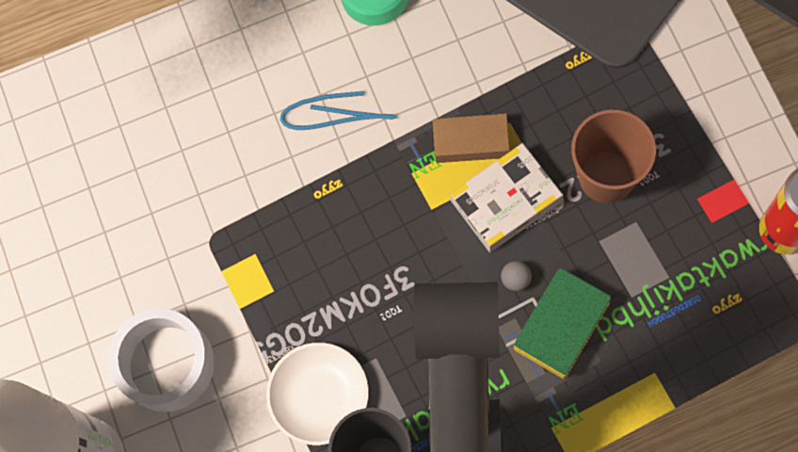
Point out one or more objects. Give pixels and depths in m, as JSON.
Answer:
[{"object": "bowl", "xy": [314, 391], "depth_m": 1.365}]

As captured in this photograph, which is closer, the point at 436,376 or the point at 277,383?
the point at 436,376

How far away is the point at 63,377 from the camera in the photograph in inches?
54.84

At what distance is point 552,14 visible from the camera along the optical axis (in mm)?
1449

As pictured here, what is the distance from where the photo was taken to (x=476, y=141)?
1401mm

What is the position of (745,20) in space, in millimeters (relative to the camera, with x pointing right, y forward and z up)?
(547, 2176, 325)

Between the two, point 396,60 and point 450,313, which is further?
point 396,60

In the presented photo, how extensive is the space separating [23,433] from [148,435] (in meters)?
0.263

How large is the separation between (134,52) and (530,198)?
1.502 ft

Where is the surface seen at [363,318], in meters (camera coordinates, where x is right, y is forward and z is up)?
(-0.035, 1.386, -0.093)

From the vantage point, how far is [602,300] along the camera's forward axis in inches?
52.95

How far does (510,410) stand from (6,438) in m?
0.491

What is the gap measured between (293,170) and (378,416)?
0.990 feet

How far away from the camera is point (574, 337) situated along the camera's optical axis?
4.387ft

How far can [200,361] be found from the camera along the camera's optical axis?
133.8 centimetres

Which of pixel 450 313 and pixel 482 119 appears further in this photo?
pixel 482 119

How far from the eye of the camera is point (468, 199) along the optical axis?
1.383 metres

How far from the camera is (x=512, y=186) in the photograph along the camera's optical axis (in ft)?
4.538
